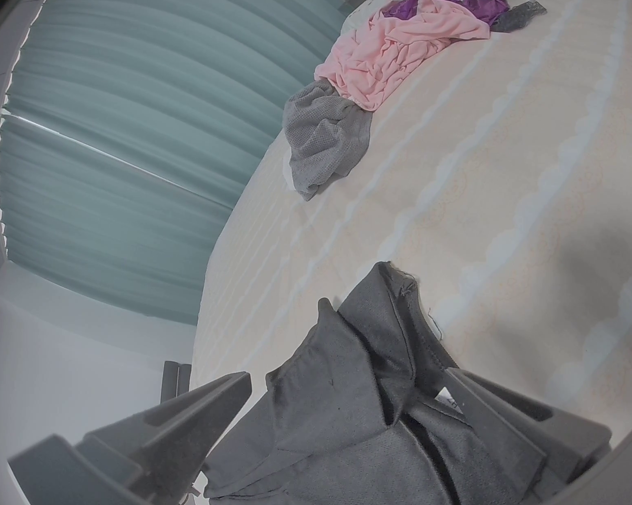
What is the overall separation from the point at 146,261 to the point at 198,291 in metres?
0.593

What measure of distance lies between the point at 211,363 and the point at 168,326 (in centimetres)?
215.2

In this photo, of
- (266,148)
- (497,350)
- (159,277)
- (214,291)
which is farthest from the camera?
(159,277)

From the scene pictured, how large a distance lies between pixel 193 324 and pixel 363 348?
2755 mm

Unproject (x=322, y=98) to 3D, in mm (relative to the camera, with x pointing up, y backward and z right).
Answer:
(223, -272, 4)

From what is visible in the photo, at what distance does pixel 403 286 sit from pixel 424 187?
0.294 ft

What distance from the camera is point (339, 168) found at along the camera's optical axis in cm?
27.5

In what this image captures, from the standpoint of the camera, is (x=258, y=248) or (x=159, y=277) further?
(x=159, y=277)

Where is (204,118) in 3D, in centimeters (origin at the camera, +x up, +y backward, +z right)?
(84.4, -115.1, -71.2)

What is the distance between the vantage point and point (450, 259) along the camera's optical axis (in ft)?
0.407

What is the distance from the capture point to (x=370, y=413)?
0.094 meters

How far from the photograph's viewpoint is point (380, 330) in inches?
5.27

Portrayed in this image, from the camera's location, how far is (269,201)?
0.567m

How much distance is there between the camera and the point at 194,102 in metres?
1.069

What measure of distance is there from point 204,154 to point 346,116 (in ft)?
4.477

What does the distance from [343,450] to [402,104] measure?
1.243 ft

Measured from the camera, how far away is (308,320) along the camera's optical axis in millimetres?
230

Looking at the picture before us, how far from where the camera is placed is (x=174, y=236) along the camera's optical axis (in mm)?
1600

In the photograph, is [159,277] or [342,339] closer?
[342,339]

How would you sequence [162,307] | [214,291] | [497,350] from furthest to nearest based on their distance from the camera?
[162,307], [214,291], [497,350]

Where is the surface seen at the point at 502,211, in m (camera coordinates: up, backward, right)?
(0.029, -0.103, 0.117)

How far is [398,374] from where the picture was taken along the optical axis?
108 millimetres

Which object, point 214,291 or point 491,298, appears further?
point 214,291
